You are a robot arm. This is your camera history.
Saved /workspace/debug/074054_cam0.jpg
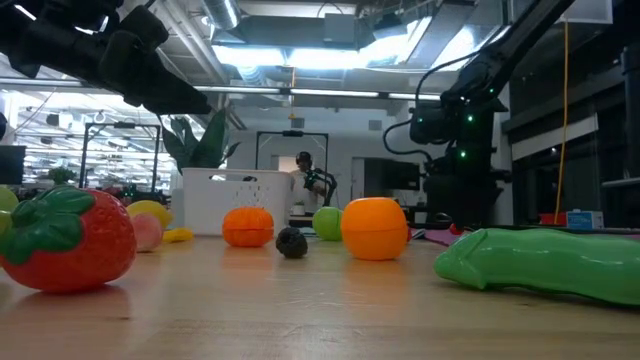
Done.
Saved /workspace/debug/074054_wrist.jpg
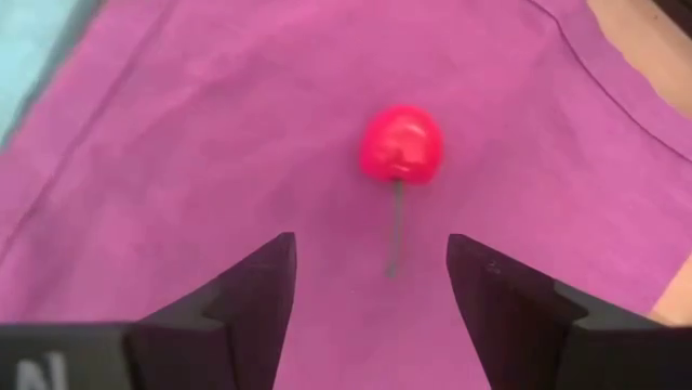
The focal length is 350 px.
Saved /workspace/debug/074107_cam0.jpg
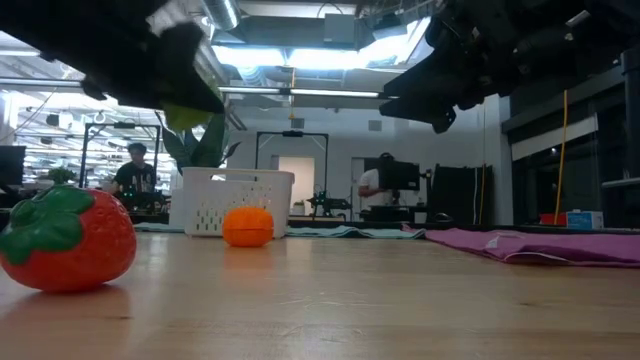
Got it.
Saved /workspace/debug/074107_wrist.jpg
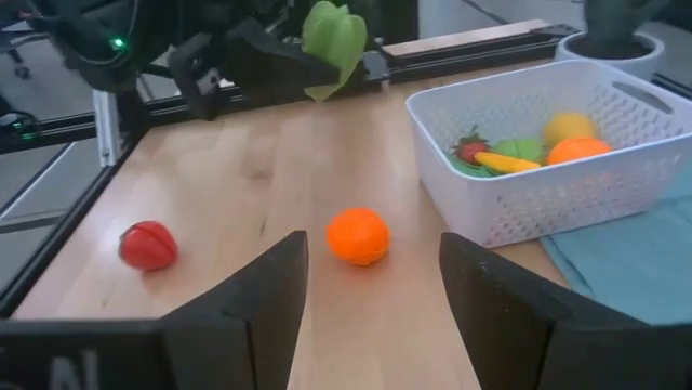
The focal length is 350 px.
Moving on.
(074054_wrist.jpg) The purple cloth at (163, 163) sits 2.8 inches from the gripper's fingertips.
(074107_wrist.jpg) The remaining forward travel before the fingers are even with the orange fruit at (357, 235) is 6.3 inches.
